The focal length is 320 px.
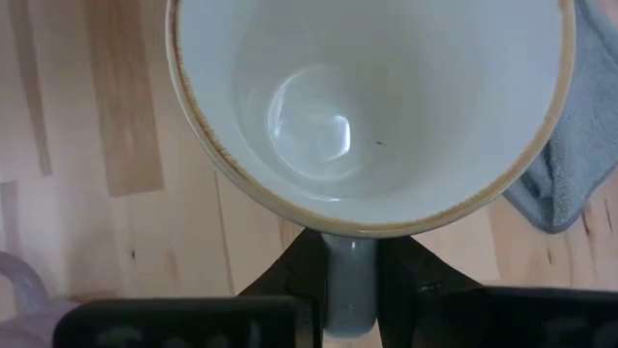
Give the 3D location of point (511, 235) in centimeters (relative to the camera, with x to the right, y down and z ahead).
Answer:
(17.0, 5.2, 26.3)

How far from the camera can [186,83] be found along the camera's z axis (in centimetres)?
7.2

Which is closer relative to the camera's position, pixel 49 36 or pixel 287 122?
pixel 287 122

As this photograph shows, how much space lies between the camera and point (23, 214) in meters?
0.259

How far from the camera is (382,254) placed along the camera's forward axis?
0.083 metres

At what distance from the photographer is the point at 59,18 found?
266 mm

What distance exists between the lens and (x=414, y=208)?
79 millimetres

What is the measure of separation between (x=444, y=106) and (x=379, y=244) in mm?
52

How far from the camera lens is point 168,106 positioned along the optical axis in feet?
0.867

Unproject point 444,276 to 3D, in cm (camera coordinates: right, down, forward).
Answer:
(2.8, 2.1, 6.5)

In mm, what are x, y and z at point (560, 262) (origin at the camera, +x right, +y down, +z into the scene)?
(211, 75, 262)

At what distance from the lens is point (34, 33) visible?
265 mm

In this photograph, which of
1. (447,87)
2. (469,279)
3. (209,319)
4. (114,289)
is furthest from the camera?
(114,289)

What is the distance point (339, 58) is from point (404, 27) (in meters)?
0.025

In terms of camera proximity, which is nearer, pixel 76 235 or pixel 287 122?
pixel 287 122

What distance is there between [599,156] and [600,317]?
0.947 feet

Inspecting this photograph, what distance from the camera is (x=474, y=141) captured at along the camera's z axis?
0.292 feet

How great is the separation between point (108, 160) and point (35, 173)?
61 mm

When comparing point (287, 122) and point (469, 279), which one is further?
point (287, 122)

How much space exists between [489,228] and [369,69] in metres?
0.211

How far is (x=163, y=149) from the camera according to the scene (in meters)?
0.262

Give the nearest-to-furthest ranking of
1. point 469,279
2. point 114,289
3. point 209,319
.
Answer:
1. point 209,319
2. point 469,279
3. point 114,289

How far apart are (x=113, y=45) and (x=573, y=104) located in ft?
1.243
